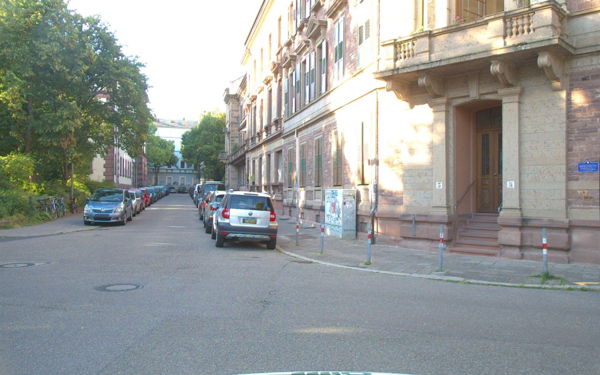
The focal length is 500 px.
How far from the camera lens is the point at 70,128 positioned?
26390mm

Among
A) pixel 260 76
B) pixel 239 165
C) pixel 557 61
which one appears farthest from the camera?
pixel 239 165

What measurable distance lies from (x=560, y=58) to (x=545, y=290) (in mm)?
5453

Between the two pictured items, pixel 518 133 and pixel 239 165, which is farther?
pixel 239 165

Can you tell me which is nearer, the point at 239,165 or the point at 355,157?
the point at 355,157

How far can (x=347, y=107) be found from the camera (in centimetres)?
1836

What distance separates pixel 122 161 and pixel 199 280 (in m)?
58.2

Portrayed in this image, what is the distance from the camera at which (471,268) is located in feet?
36.1

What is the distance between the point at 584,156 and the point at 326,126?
11163mm

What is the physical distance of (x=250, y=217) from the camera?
14542mm

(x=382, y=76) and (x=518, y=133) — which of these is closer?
(x=518, y=133)

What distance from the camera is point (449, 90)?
45.1 feet

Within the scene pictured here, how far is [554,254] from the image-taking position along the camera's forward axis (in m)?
11.8

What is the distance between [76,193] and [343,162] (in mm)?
20128

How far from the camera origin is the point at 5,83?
30.5 meters

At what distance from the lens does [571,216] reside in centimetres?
1170

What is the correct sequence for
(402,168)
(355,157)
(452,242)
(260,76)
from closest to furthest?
(452,242) → (402,168) → (355,157) → (260,76)

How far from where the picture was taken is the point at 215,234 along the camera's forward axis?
56.4 ft

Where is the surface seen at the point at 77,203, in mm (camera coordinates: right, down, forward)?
(-14031, 1099, 31155)

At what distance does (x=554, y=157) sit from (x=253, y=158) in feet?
101

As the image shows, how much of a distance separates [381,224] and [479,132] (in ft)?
12.6

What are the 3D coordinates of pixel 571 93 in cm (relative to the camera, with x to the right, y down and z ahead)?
(619, -202, 1172)

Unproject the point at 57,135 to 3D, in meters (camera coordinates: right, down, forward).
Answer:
(-12.98, -2.46, 26.48)
